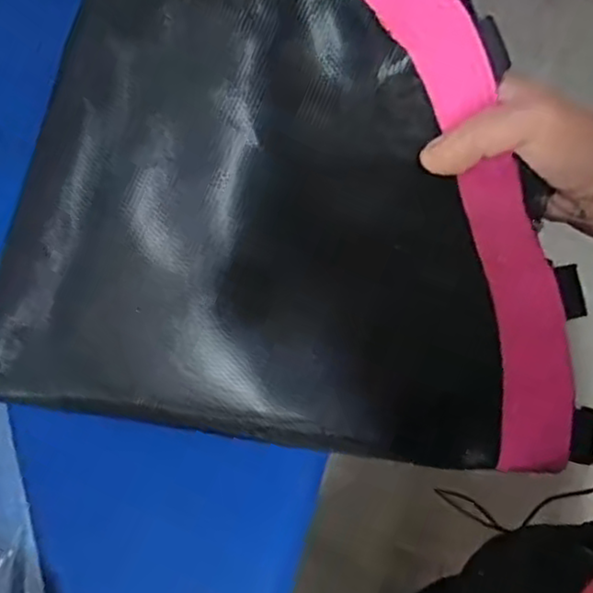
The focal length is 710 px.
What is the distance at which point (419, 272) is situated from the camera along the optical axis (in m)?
0.41

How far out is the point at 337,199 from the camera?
40.4 centimetres

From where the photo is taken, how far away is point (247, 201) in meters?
0.40

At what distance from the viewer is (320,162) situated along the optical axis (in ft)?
1.30

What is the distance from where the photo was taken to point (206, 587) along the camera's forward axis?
0.41m

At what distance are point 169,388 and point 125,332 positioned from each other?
41 millimetres

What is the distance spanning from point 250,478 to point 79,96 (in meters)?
0.24

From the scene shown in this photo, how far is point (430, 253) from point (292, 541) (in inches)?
7.41

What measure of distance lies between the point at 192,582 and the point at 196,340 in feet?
0.47

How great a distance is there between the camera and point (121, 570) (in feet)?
1.31

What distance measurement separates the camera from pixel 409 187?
40.7cm

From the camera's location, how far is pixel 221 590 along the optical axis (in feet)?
1.34

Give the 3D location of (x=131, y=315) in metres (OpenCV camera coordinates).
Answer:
(-0.094, 0.011, 0.399)

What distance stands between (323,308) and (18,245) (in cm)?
18.2

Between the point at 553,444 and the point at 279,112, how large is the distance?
23.9 centimetres

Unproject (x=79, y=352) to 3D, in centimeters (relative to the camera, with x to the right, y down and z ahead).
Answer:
(-12.4, 3.2, 39.9)

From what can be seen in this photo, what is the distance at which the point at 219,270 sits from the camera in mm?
402

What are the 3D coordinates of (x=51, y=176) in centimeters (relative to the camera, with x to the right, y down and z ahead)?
(-14.3, -6.9, 41.1)
